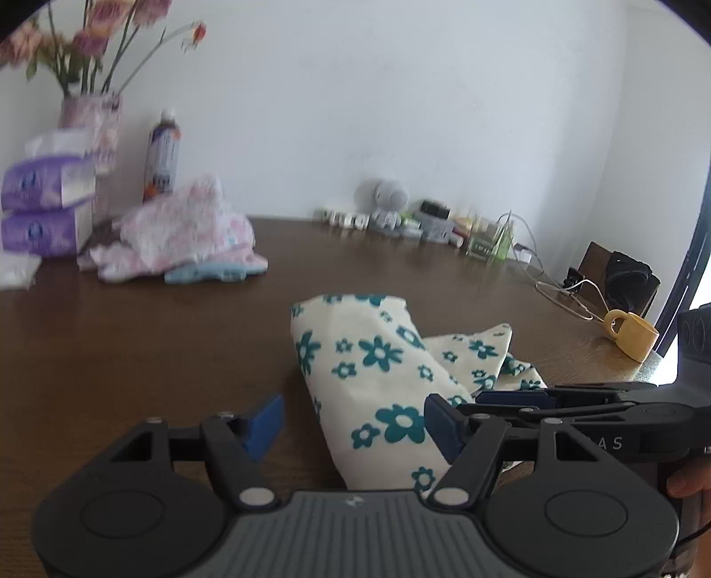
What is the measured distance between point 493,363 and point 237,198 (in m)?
0.594

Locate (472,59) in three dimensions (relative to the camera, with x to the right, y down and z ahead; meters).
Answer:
(0.329, -0.738, 0.669)

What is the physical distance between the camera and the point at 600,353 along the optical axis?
19.62 inches

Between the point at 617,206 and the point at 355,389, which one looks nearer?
the point at 355,389

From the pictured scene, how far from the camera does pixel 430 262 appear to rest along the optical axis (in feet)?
2.178

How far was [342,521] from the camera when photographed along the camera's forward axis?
2.08 inches

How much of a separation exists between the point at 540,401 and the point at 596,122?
1.648m

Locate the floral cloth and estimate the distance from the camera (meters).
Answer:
[377,378], 0.208 meters

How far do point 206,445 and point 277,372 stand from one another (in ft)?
0.625

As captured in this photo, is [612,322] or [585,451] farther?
[612,322]

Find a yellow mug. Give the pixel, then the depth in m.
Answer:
(631,339), 0.537 m

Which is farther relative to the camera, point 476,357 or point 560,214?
point 560,214

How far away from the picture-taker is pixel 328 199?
0.742 meters

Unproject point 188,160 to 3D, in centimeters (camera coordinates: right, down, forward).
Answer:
(-33.3, -32.2, 54.1)

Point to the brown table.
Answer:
(133,355)

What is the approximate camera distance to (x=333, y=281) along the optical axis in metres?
0.455

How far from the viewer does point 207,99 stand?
0.489 m

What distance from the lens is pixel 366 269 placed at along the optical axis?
1.739ft

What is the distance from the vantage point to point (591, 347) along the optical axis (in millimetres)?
511

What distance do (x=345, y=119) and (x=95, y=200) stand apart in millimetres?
545
